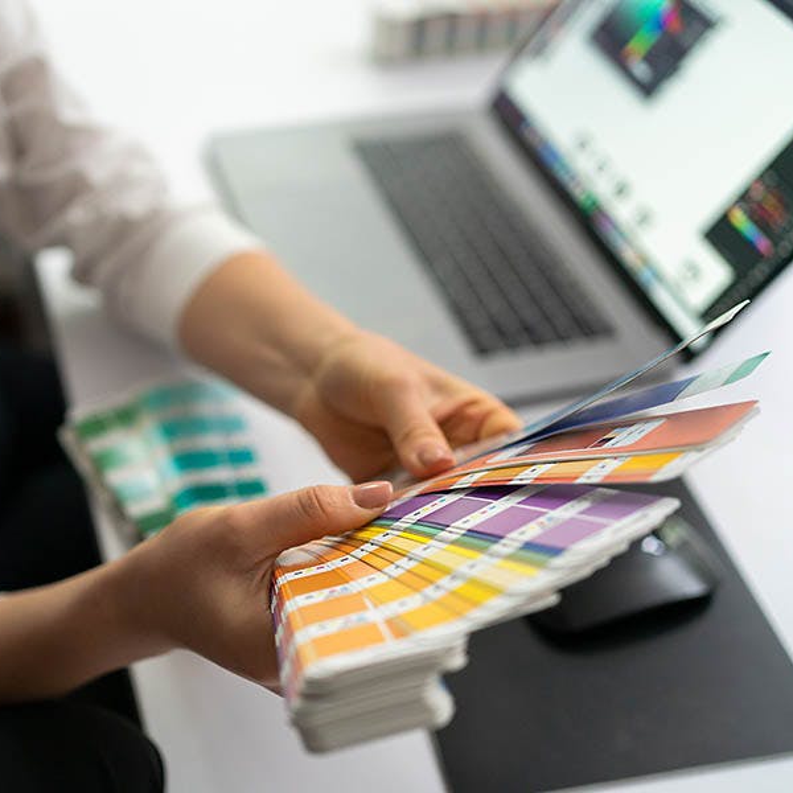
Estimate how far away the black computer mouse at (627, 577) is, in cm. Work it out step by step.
Edges: (543, 633), (695, 532)
Actual size ~ 12.8 cm
Apparent size = sqrt((695 - 543)**2 + (633 - 532)**2) = 182 px
Focal length ~ 910 px
Depth = focal length * actual size / apparent size = 910 * 12.8 / 182 = 64.0 cm
